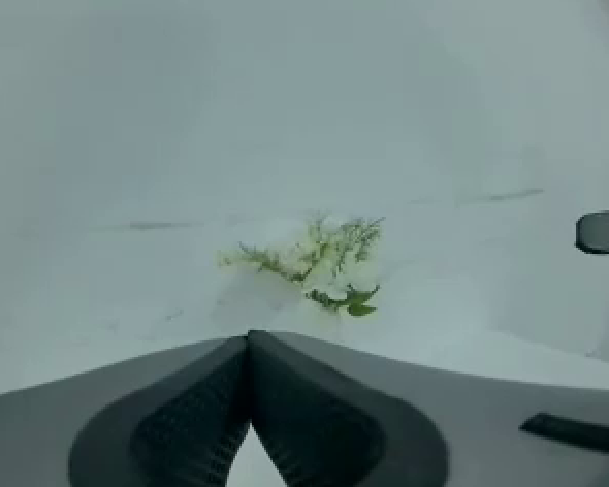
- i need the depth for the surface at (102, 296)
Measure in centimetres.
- Approximately 45.5 cm.
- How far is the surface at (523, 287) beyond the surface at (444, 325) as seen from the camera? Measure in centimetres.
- Approximately 14.0 cm.
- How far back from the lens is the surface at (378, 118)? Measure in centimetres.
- Approximately 62.8 cm.
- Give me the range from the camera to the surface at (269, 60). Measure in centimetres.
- Approximately 52.5 cm.
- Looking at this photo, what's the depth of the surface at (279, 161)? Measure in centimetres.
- Approximately 55.3 cm.
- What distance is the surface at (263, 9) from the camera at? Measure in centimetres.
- Approximately 50.8 cm.
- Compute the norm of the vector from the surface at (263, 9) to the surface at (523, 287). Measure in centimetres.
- Approximately 102.4 cm.
